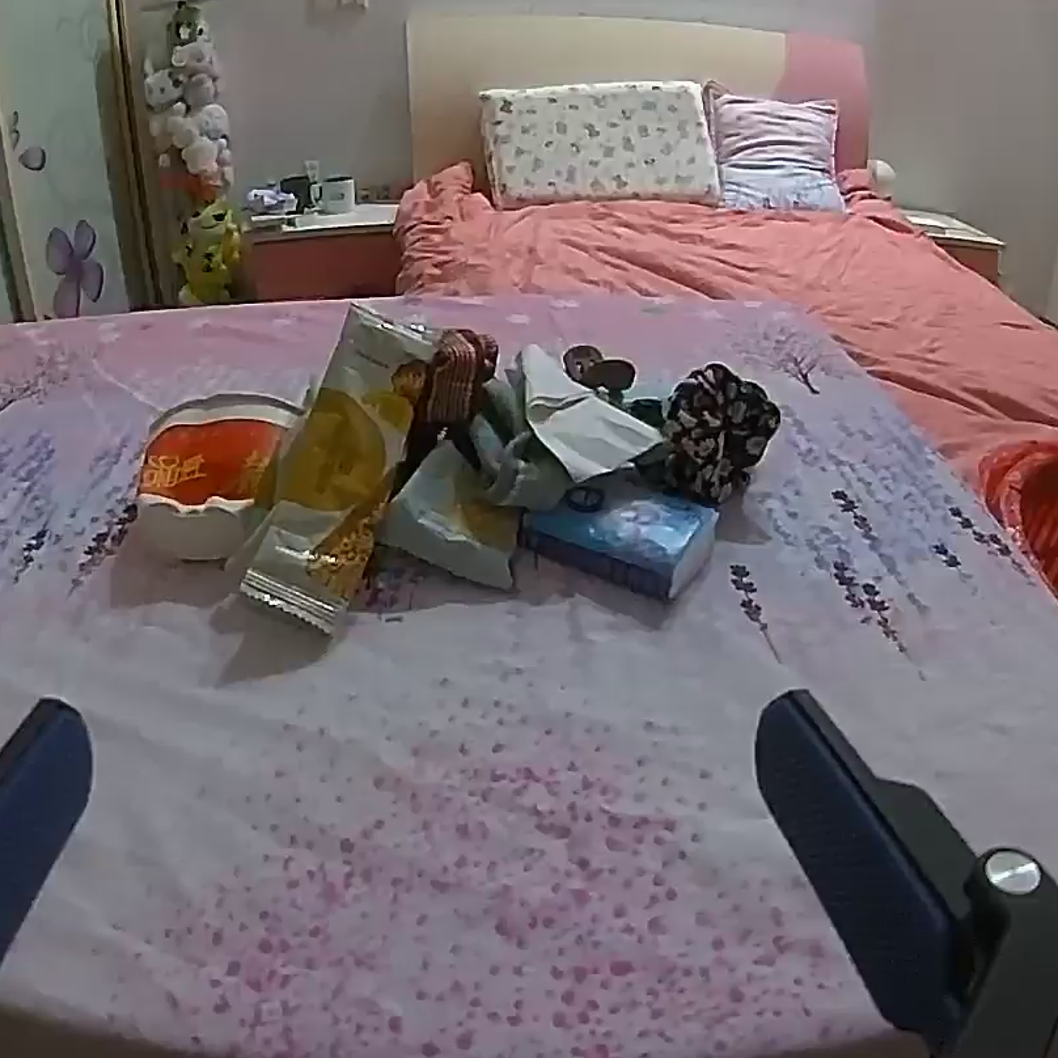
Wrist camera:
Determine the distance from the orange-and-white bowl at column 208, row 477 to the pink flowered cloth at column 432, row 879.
About 222 millimetres.
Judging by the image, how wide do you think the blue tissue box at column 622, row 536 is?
About 69 millimetres.
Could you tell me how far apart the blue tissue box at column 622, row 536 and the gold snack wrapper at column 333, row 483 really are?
About 125 millimetres.
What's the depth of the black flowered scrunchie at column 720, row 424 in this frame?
About 368 millimetres.
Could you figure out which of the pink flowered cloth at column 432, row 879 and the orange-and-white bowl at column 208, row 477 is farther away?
The orange-and-white bowl.
